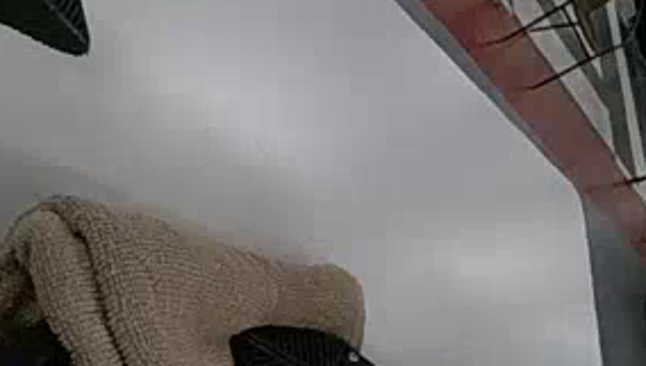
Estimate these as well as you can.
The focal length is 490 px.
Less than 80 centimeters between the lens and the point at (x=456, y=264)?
yes
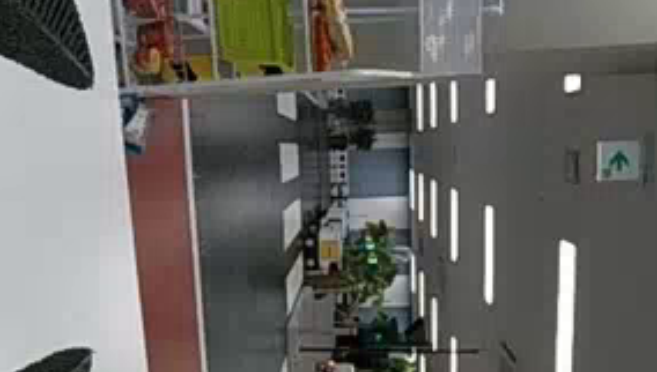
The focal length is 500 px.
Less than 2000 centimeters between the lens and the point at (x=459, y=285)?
yes
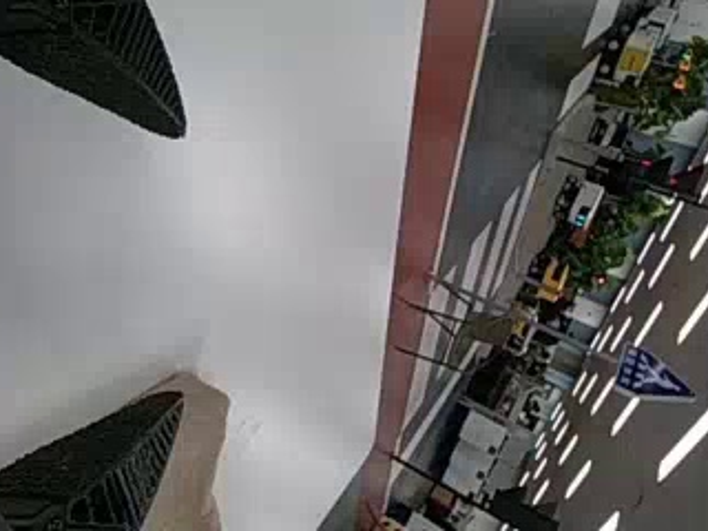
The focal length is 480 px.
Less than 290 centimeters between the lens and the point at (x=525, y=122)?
no
